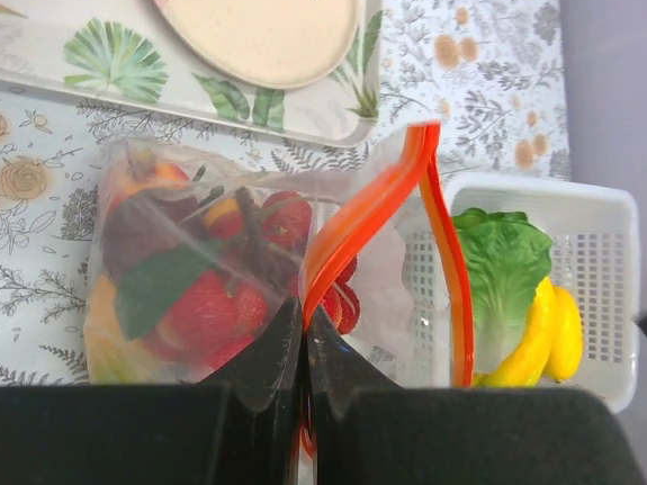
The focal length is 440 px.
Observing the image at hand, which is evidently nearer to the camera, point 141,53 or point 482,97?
point 141,53

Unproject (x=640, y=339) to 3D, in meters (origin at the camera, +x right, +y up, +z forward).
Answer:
(0.475, -0.145, 0.664)

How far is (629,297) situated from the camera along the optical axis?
21.66 inches

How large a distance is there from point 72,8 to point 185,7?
0.261ft

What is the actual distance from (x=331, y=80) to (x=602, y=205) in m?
0.360

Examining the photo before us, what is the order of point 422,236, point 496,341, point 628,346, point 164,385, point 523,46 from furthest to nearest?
point 523,46, point 628,346, point 496,341, point 422,236, point 164,385

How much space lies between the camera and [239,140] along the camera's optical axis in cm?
38.4

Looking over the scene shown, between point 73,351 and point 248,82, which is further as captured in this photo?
point 248,82

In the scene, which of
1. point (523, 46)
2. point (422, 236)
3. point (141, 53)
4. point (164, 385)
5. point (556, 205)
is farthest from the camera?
point (523, 46)

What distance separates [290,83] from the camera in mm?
394

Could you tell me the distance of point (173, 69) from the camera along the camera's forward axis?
0.348 meters

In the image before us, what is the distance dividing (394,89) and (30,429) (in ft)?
1.622

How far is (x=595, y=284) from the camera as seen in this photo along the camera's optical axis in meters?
0.581

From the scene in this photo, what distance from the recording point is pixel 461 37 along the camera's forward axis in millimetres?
540

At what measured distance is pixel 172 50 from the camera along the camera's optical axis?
347 mm

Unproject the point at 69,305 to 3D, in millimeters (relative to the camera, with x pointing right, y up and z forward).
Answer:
(-185, -46, 312)

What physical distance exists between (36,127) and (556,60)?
662 mm

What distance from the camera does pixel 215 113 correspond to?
1.208ft

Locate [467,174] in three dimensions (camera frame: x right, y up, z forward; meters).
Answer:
(0.125, 0.058, 0.388)

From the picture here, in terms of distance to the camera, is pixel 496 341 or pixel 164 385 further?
pixel 496 341

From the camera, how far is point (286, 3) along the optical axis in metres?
0.394

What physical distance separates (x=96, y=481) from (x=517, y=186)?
44.9 cm

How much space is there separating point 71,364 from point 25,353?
0.031 metres
